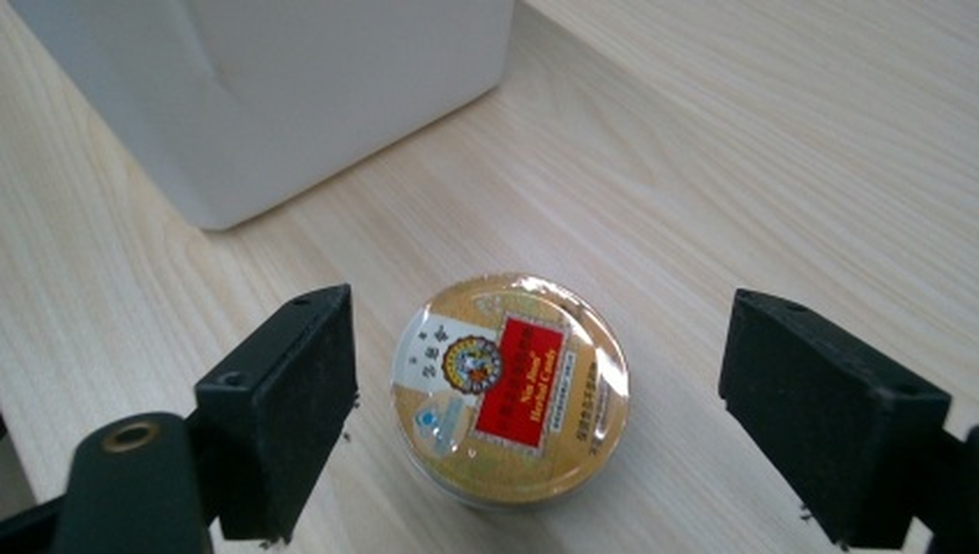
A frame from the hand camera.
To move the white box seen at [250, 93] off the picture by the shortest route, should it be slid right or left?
left
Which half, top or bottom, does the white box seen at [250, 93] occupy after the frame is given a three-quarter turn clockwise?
bottom
